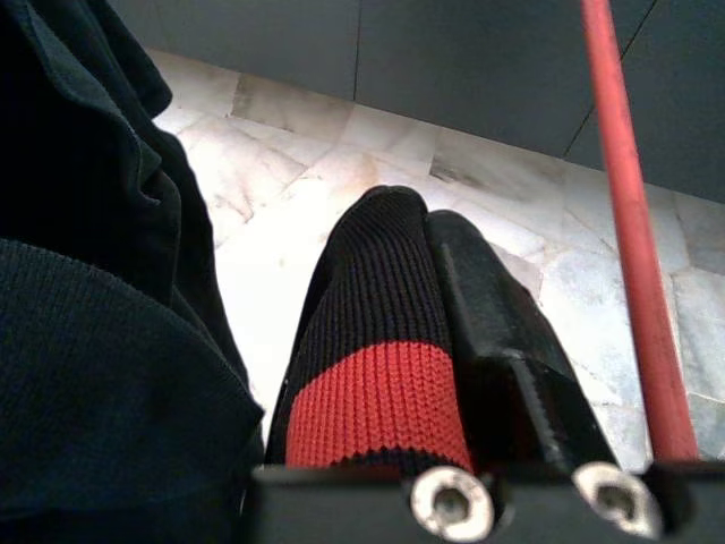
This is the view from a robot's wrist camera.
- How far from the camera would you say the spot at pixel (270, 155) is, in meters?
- around 1.074 m
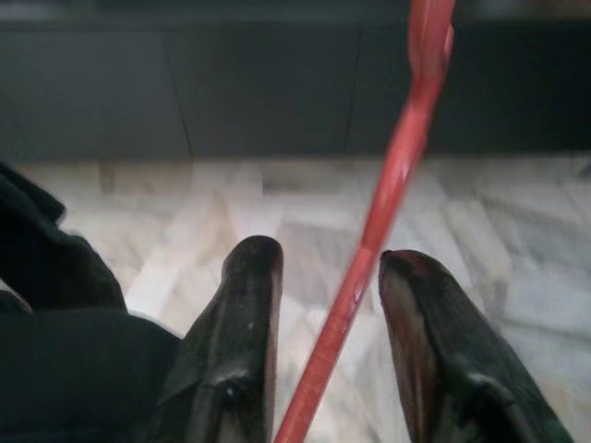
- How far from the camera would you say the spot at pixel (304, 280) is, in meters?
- around 0.959 m
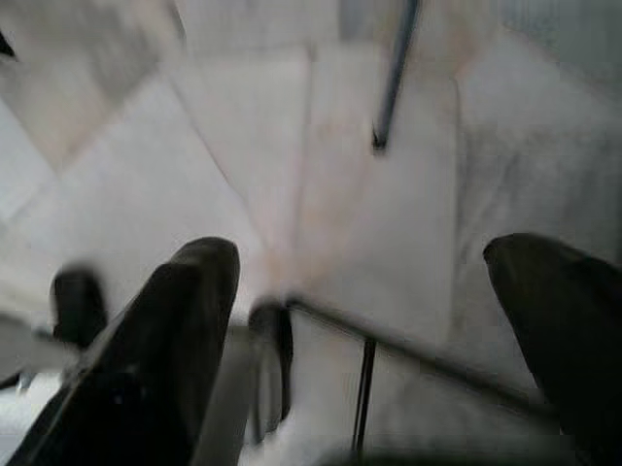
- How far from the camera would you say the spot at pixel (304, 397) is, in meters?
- around 0.621 m
